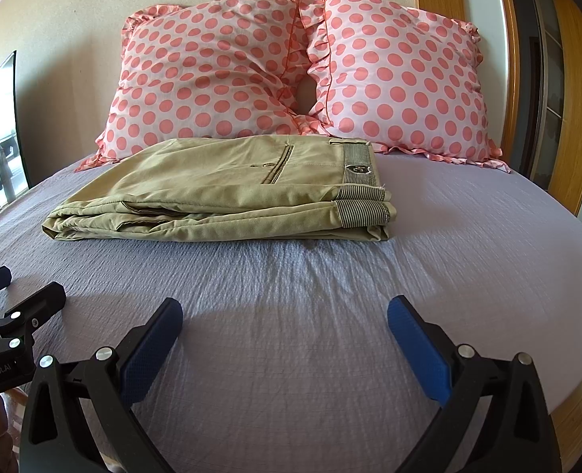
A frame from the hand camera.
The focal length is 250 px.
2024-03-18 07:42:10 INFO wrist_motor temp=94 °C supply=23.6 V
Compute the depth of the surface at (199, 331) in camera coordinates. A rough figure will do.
around 11cm
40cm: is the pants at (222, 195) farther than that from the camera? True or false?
false
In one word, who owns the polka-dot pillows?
Unknown
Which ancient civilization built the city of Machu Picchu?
The Inca
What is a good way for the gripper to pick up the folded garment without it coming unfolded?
Grip all its layers together, lift slowly
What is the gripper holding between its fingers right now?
Nothing, the fingers are open
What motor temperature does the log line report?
The log line reports a motor temperature of 94 °C.
